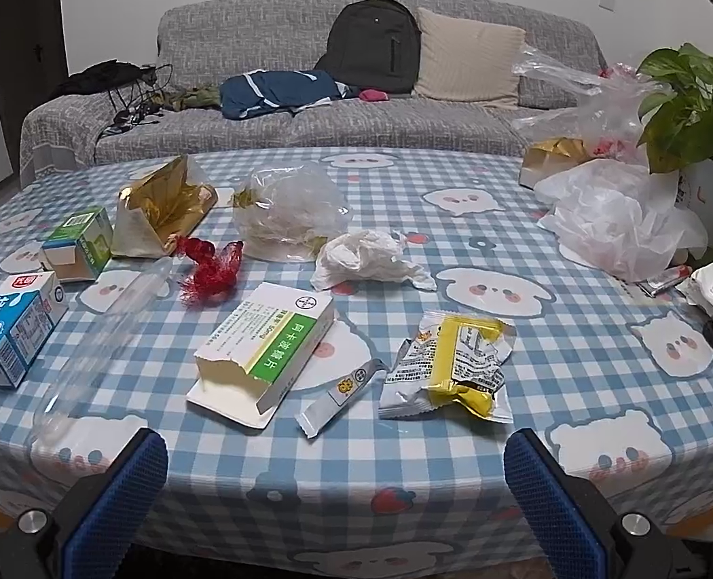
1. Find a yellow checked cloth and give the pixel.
I don't see any yellow checked cloth in this image.
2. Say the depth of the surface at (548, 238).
444 mm
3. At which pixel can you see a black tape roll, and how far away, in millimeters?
This image doesn't seem to have a black tape roll in it.
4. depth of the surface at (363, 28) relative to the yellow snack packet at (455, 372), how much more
1127 mm
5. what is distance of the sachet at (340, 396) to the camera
242 mm
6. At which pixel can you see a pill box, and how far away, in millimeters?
(265, 349), 258 mm
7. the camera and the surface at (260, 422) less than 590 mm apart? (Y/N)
Y
